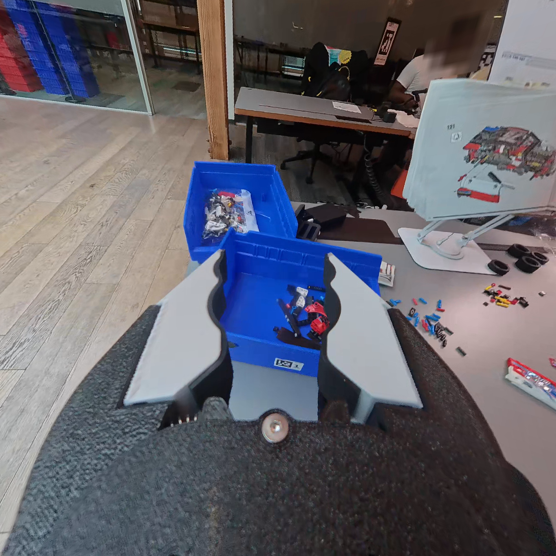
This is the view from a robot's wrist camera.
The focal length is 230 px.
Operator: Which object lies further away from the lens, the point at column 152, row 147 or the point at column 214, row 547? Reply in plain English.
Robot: The more distant is the point at column 152, row 147.
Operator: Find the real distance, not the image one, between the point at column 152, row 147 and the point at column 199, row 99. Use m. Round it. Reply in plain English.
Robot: They're about 2.4 meters apart.
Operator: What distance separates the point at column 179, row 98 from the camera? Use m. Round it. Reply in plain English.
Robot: 4.1 meters from the camera.
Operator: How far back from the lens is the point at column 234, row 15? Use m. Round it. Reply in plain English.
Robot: Around 2.6 meters.
